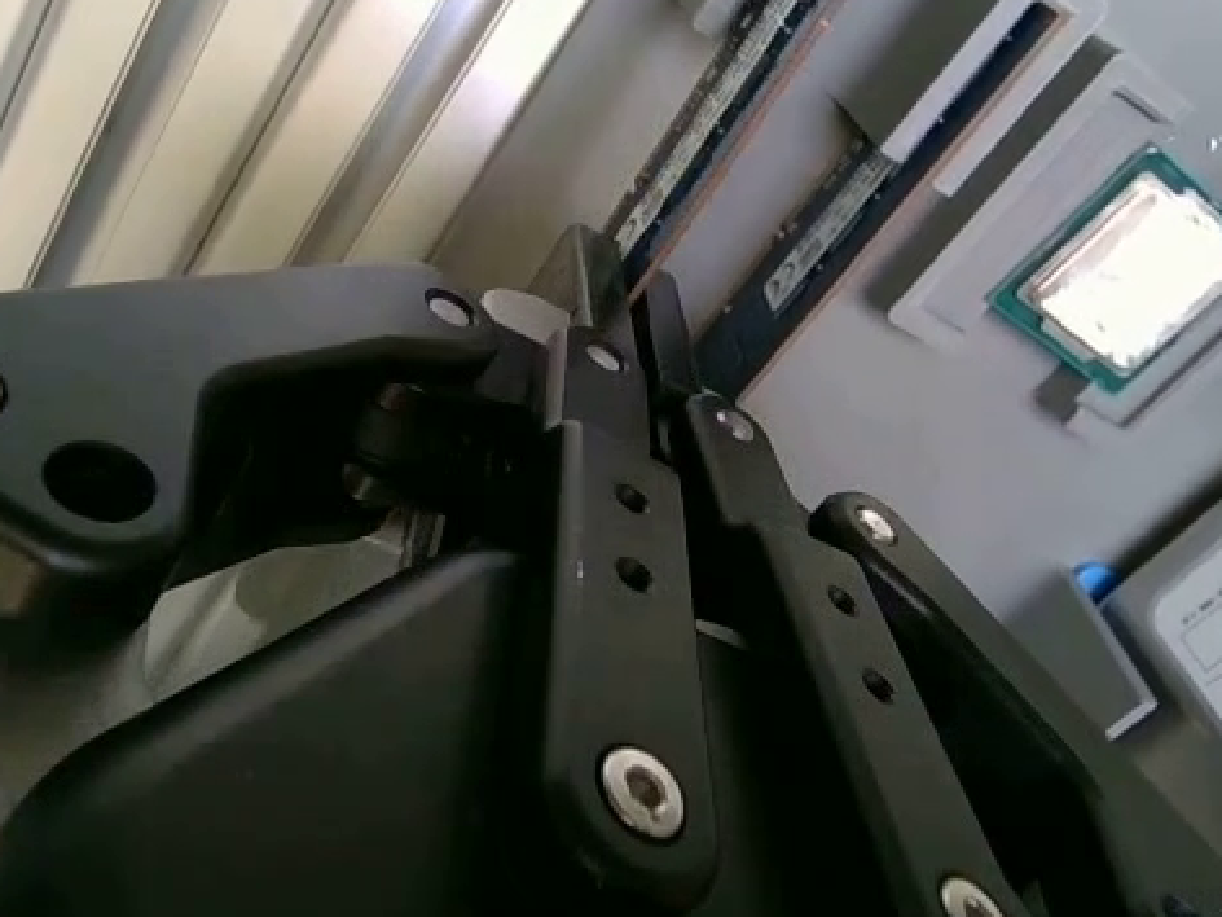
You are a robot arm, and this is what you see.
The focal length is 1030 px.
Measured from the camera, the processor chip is 0.179 m away.
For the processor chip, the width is 0.037 m.
